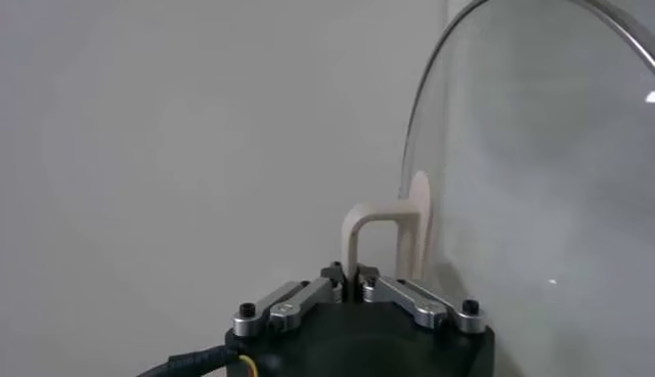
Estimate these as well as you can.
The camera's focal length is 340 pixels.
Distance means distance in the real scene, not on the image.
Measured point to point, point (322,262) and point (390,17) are 45.7 centimetres apart.
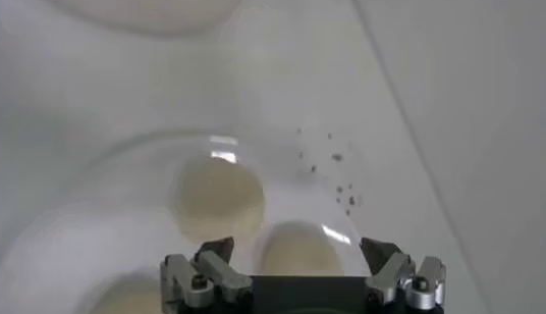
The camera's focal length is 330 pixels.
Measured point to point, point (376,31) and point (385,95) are 10.2 centimetres apart.
